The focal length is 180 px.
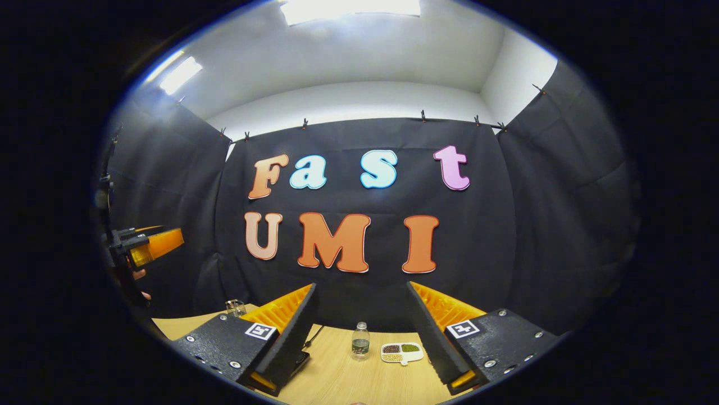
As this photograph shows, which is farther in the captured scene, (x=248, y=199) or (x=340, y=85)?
(x=340, y=85)

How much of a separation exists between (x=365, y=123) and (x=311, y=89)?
1.637 m

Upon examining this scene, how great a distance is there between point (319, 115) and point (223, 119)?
1.686 metres

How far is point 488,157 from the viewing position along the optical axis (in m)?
0.814

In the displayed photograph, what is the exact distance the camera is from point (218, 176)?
0.946 m

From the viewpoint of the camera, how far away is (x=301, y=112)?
5.726 ft

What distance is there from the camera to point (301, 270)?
0.817 meters

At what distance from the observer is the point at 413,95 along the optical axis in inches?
70.50

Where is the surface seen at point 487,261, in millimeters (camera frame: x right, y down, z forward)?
(636, 308, 704)

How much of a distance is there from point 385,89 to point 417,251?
2.182 metres

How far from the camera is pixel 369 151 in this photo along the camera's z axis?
2.930 ft

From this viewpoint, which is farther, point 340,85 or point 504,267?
point 340,85

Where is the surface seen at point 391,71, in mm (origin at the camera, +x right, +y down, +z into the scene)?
(414, -2013, 1712)

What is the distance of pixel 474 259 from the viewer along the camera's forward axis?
721 millimetres

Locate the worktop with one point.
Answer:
(337, 382)

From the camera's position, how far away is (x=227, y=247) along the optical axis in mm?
860

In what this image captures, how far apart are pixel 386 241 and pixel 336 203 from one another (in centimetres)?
30.9
